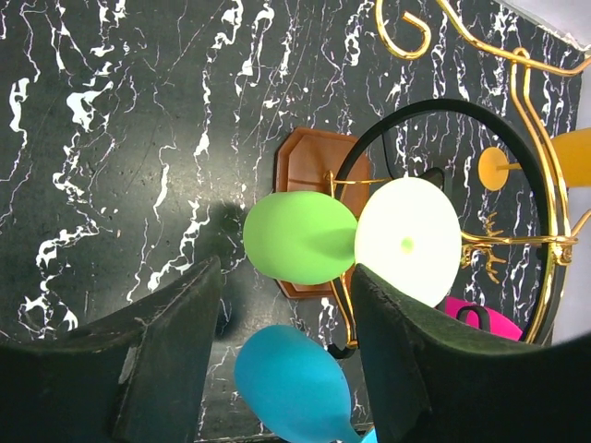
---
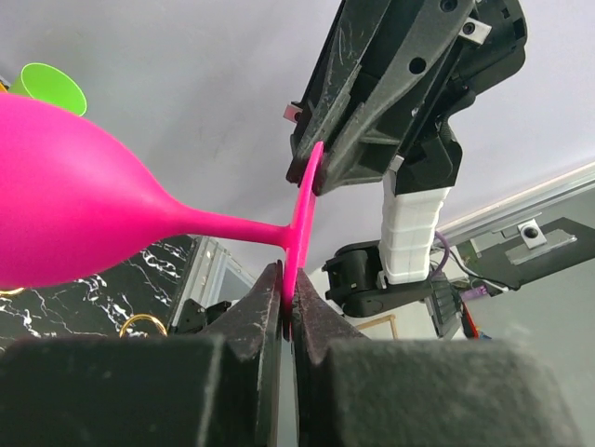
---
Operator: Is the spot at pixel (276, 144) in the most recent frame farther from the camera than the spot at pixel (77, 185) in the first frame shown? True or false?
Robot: true
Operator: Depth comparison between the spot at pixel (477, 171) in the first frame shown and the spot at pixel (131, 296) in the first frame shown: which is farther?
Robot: the spot at pixel (477, 171) in the first frame shown
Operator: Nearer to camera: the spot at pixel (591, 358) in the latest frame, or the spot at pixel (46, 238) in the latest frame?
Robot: the spot at pixel (46, 238) in the latest frame
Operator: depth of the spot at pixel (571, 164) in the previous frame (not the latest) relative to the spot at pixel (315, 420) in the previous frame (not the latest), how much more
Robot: approximately 22.2 centimeters
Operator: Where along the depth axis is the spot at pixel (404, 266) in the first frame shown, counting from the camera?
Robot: approximately 19.5 centimeters
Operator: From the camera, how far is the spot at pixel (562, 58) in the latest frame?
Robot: approximately 58.2 centimeters
